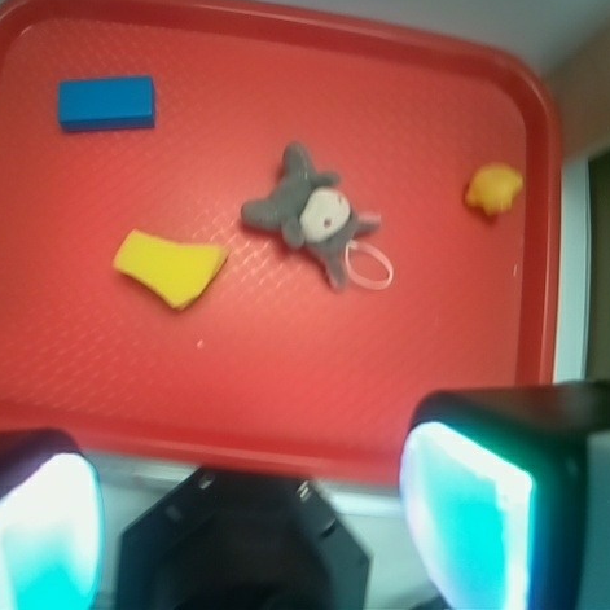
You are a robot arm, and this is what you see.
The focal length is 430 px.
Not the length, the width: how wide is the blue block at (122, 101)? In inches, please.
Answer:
1.3 inches
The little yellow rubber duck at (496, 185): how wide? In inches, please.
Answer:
1.2 inches
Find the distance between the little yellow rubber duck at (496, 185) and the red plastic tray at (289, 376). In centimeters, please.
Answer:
18.5 centimeters
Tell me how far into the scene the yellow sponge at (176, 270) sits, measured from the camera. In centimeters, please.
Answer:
26.5 centimeters
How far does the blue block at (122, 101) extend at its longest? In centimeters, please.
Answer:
6.3 centimeters
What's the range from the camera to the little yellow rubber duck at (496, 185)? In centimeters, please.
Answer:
27.3 centimeters
